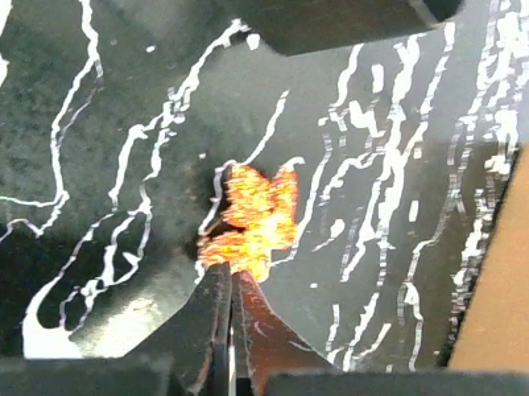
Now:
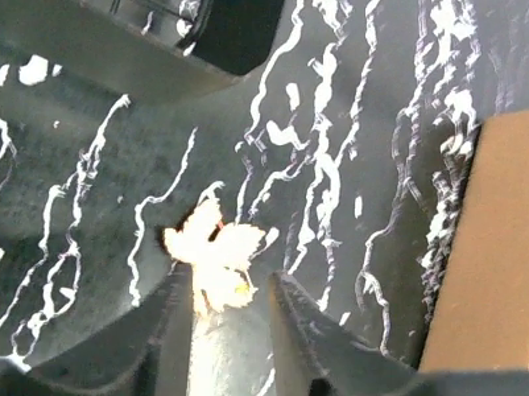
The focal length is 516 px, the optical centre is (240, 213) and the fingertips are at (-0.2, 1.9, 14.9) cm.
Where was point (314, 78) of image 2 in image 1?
[397, 64]
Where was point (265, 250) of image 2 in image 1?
[328, 243]
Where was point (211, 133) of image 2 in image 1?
[300, 101]
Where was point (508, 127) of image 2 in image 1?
out of view
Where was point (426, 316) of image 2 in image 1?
[451, 336]
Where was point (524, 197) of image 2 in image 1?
out of view
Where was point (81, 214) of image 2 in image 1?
[160, 165]
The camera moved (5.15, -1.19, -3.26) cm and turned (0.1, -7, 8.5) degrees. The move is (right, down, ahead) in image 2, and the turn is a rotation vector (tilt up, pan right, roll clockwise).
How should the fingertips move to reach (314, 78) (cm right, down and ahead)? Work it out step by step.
Same point in image 1: (397, 64)
Lens distortion: small
With the camera's turn undone = (397, 64) rotated by (-0.1, 7, -8.5) degrees = (443, 31)
Disparity in x = 443 − 314 = 129 px
Pixels from centre = 443 − 240 = 203 px
Depth = (focal length × move right − pixels from centre × move ahead) / disparity = (516 × 5.15 − 203 × (-3.26)) / 129 = (2657.4 − (-661.78)) / 129 = 3319.18 / 129 = 25.7 cm
Right of the camera = (x − centre x) × depth / focal length = (314 − 240) × 25.7 / 516 = 3.7 cm
Down from the camera = (y − centre y) × depth / focal length = (78 − 213) × 25.7 / 516 = -6.7 cm
Offset = (right, down, depth) − fingertips = (3.7, -6.7, 25.7) − (-0.2, 1.9, 14.9) = (3.9, -8.6, 10.8) cm
Is that point where the fingertips would close? no
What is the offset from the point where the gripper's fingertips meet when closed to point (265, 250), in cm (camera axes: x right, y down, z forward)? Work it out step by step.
Same point in image 1: (328, 243)
Lens distortion: small
With the camera's turn undone = (328, 243) rotated by (-0.1, 7, -8.5) degrees = (398, 226)
Disparity in x = 398 − 265 = 133 px
Pixels from centre = 398 − 240 = 158 px
Depth = (focal length × move right − pixels from centre × move ahead) / disparity = (516 × 5.15 − 158 × (-3.26)) / 133 = (2657.4 − (-515.08)) / 133 = 3172.48 / 133 = 23.9 cm
Right of the camera = (x − centre x) × depth / focal length = (265 − 240) × 23.9 / 516 = 1.2 cm
Down from the camera = (y − centre y) × depth / focal length = (250 − 213) × 23.9 / 516 = 1.7 cm
Offset = (right, down, depth) − fingertips = (1.2, 1.7, 23.9) − (-0.2, 1.9, 14.9) = (1.4, -0.2, 9.0) cm
Is that point where the fingertips would close? no
